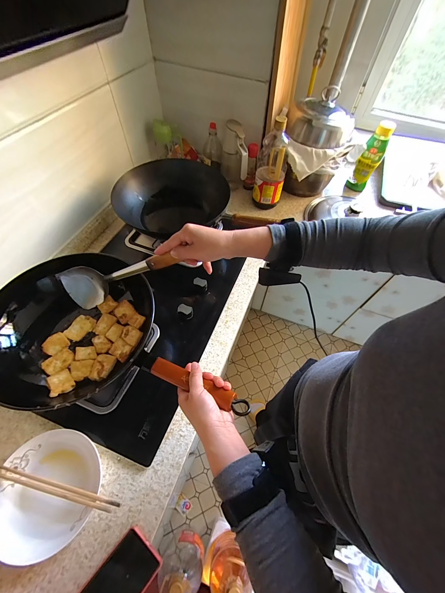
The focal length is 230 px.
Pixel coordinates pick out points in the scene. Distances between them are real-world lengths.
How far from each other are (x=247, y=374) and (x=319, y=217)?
869 mm

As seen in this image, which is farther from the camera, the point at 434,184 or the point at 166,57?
the point at 434,184

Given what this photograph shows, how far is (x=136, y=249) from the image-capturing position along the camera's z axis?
73.9 centimetres

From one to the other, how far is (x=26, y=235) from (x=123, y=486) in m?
0.63

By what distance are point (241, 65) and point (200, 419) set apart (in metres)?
0.93

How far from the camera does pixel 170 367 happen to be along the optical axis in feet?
1.26

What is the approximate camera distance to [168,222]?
110.2cm

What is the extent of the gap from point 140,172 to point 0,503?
0.80 m

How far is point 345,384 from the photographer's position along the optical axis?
29.4cm

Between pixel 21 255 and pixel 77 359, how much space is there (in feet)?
1.14

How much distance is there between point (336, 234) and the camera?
347mm

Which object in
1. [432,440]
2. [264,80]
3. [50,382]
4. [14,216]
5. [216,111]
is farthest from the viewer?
[216,111]

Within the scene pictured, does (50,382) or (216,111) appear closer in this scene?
(50,382)

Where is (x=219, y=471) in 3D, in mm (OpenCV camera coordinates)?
(-3, 213, 269)

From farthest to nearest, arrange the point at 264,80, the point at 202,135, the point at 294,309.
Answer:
the point at 294,309
the point at 202,135
the point at 264,80

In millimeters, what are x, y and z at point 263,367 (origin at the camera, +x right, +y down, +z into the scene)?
(239, 412, 1300)

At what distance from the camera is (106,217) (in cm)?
78.6

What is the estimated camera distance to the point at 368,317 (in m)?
1.08

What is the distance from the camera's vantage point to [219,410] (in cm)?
31.9

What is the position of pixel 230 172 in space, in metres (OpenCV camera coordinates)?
(0.033, -0.470, 0.926)

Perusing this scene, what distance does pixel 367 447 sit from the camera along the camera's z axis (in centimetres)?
20.7

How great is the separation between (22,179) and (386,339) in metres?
0.77

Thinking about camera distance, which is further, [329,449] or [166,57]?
[166,57]
